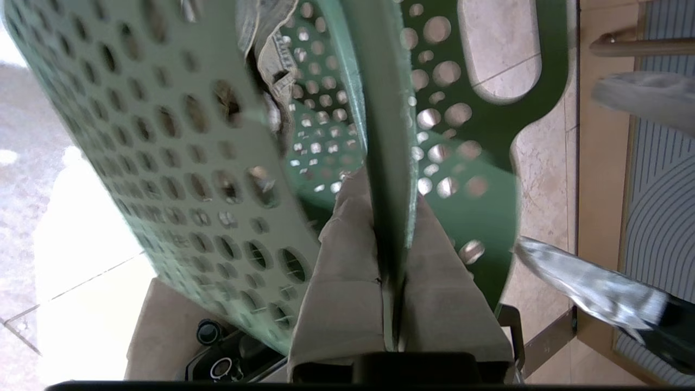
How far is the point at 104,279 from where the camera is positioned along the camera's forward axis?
515mm

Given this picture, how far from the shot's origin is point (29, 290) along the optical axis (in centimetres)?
47.4

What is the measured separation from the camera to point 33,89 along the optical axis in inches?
16.77

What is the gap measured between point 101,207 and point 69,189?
0.143 feet

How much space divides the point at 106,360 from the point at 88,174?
29.3cm

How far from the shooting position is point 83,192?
0.477 metres

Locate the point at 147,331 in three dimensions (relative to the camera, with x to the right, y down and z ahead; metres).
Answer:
(-0.319, 0.213, 0.562)

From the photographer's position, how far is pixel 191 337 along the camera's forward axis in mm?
602

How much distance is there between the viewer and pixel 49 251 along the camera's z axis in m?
0.474

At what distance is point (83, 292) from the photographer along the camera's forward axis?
506 mm

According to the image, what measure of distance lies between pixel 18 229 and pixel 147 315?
20.8cm

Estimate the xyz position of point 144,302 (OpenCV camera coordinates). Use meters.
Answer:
(-0.317, 0.162, 0.549)

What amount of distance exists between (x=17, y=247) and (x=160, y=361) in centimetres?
26.9

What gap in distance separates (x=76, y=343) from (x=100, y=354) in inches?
1.49

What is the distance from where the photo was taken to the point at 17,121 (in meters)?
0.427

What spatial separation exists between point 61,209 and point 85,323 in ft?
0.575

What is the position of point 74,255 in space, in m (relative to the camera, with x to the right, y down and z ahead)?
(-0.381, 0.080, 0.489)

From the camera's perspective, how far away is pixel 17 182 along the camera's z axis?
44.0cm
